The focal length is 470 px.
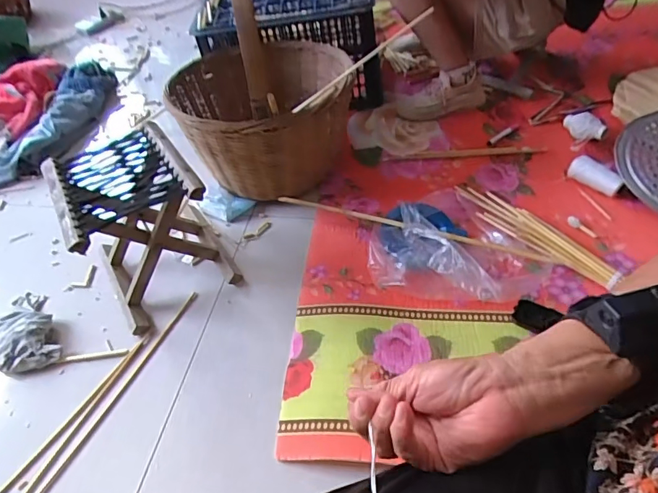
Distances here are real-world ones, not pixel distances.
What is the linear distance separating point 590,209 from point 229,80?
2.759 ft

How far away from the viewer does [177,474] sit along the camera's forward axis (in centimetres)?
71.4

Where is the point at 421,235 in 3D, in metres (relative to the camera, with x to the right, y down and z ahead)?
(0.168, -0.021, 0.847)

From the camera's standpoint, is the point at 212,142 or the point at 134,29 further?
the point at 134,29

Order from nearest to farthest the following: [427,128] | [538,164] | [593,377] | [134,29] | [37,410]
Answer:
[593,377], [37,410], [538,164], [427,128], [134,29]

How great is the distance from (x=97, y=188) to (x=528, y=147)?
0.935 meters

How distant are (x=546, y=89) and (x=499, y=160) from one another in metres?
0.330

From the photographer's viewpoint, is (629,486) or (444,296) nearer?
(629,486)

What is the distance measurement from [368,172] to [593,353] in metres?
0.789

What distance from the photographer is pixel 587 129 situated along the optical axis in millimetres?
1089

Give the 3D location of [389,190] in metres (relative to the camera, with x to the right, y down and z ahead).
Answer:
(0.134, -0.124, 1.038)

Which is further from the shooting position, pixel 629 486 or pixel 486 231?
pixel 486 231

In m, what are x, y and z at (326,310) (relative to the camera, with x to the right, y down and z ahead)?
(-0.005, 0.115, 0.838)

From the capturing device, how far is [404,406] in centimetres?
29.6

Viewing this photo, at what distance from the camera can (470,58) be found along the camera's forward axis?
124.9cm

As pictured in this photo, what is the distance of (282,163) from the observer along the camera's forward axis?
36.89 inches

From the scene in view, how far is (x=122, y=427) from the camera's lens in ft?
2.534

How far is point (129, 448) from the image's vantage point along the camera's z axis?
76.7 centimetres

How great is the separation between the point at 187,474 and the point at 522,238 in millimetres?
723

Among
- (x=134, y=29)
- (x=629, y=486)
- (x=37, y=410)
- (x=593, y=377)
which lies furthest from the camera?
(x=134, y=29)

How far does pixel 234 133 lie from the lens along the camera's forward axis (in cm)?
85.6

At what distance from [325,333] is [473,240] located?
1.088ft

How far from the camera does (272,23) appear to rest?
114.6 centimetres
